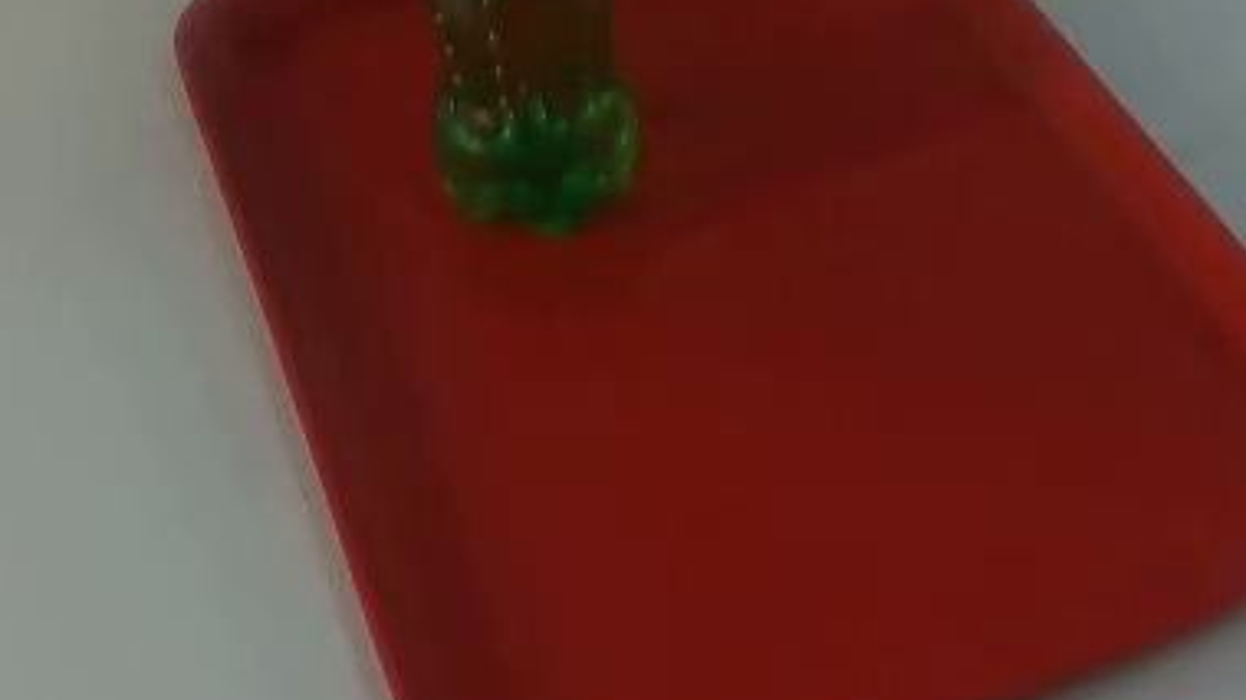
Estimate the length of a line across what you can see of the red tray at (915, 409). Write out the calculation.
Physical size: about 25.7 cm
Opposite edges: (306, 428), (1150, 141)
Size in the image = sqrt((1150 - 306)^2 + (428 - 141)^2) = 891 px
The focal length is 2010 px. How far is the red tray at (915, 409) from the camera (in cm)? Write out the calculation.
Depth = focal length * physical size / size in the image = 2010 * 25.7 / 891 = 58.0 cm
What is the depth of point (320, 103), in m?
0.648
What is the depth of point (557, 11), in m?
0.540
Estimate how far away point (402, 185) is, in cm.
61.8
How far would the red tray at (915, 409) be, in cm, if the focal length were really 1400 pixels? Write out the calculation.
Depth = focal length * physical size / size in the image = 1400 * 25.7 / 891 = 40.4 cm
